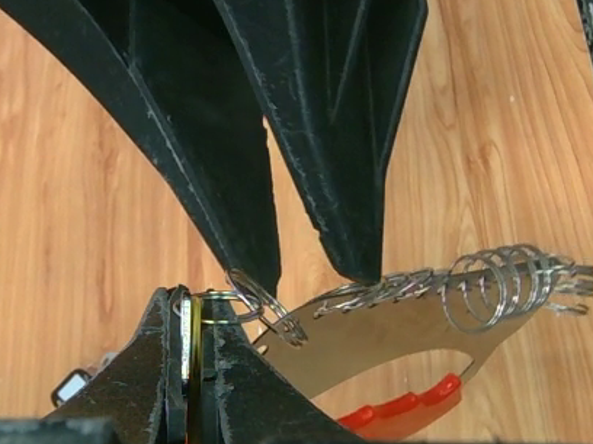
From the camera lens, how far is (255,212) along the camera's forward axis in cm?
17.1

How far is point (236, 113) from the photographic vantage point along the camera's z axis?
0.580ft

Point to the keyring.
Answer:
(401, 407)

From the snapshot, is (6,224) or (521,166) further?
(6,224)

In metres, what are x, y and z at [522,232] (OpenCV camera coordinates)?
(0.113, 0.006, 0.342)

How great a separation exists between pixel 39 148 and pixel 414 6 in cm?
51.8

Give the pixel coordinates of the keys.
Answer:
(502, 288)

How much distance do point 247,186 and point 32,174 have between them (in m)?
0.493

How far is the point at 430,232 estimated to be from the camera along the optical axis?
0.367 meters

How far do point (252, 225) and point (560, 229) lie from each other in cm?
21.7

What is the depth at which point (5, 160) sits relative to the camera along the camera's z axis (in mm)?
630

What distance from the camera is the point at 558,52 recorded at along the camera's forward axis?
0.357 metres

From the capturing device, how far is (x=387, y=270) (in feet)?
1.228

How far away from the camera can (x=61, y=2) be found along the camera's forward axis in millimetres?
137

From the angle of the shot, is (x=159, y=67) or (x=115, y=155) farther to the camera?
(x=115, y=155)

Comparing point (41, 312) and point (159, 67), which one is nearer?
point (159, 67)

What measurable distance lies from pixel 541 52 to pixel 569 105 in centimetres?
3.5

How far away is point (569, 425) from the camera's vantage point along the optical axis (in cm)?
30.9

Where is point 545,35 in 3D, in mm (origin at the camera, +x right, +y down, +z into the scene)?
(132, -101, 364)
